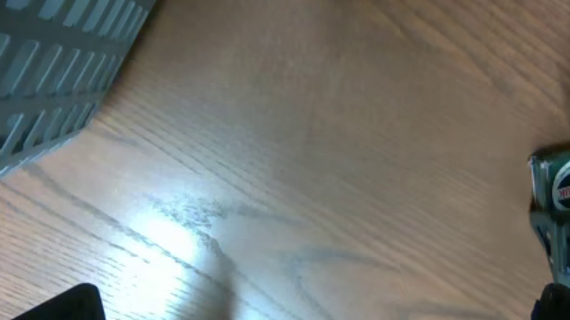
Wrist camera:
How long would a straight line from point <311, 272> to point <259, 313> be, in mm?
Roughly 59 mm in a straight line.
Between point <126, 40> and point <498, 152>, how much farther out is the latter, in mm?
The gap is 60 mm.
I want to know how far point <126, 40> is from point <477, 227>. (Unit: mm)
Estimated: 330 mm.
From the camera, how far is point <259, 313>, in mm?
It's 398 mm away.
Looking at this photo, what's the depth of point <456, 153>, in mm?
That's 383 mm.
